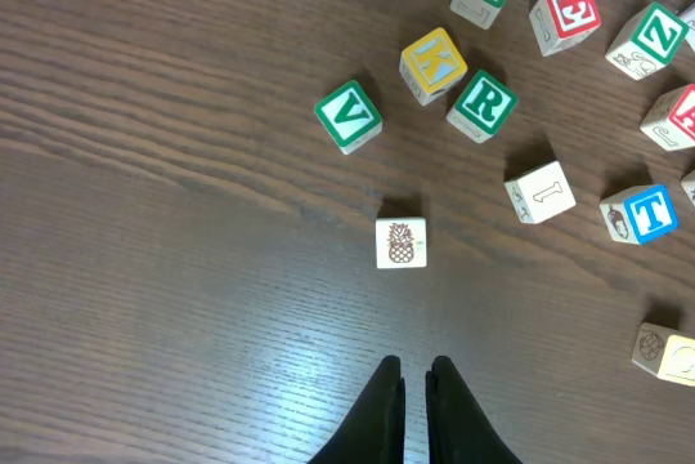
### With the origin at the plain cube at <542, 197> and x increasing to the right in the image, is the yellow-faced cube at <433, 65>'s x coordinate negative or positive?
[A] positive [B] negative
B

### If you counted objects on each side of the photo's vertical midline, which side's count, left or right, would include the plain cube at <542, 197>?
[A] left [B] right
B

